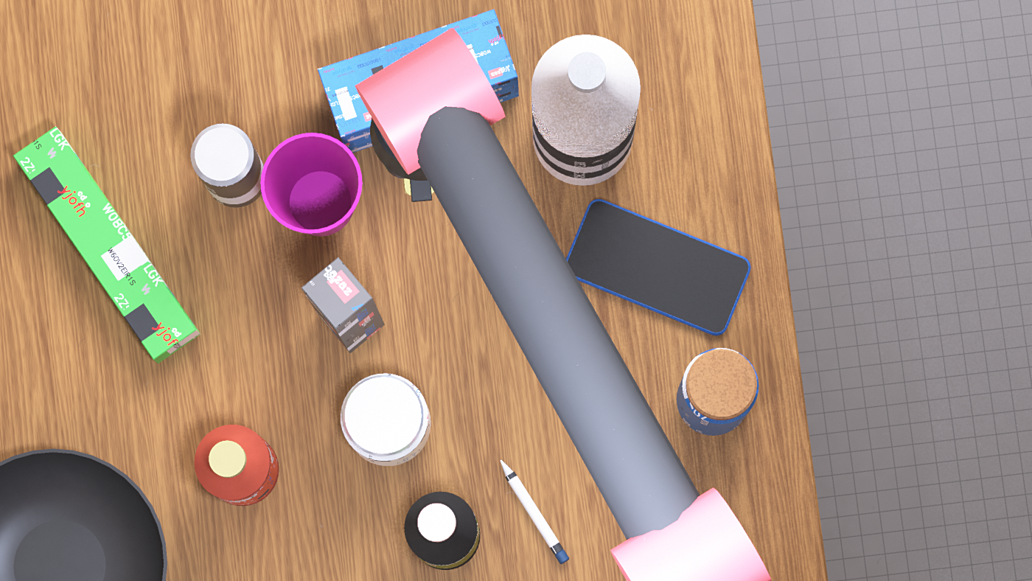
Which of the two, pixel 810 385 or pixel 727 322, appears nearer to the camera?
pixel 727 322

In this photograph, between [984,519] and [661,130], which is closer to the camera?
[661,130]

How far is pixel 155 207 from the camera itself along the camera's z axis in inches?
113.50

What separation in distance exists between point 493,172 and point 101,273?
2.490ft

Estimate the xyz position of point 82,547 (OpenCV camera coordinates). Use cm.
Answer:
(-37.5, 22.2, 284.4)

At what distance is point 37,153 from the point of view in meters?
2.853

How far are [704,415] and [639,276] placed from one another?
19.7 cm

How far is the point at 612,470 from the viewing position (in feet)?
6.823

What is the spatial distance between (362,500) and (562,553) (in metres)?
0.179

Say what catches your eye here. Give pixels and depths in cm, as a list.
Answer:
- bottle (584, 109): 261.5 cm

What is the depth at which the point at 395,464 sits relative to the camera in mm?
2842

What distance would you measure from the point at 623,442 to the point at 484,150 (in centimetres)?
22.8

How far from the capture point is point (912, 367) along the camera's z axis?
3.533 meters

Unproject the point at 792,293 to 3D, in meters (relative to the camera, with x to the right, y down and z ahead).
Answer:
(0.298, 0.003, 3.544)

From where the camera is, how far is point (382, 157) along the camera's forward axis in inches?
91.62

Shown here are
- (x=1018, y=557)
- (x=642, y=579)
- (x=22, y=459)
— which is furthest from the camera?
(x=1018, y=557)

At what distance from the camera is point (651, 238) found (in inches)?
112.87

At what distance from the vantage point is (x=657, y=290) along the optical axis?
2.862m
